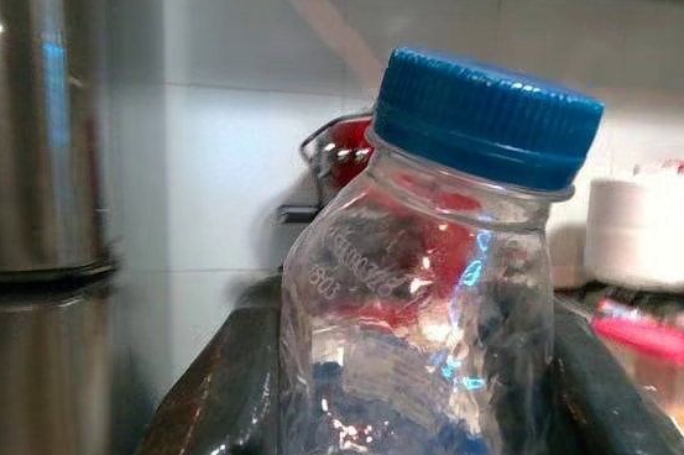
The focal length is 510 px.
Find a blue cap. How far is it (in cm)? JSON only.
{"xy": [484, 114], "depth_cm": 6.1}
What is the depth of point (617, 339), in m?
0.446
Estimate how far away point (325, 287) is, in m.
0.078
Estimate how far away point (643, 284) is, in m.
0.768
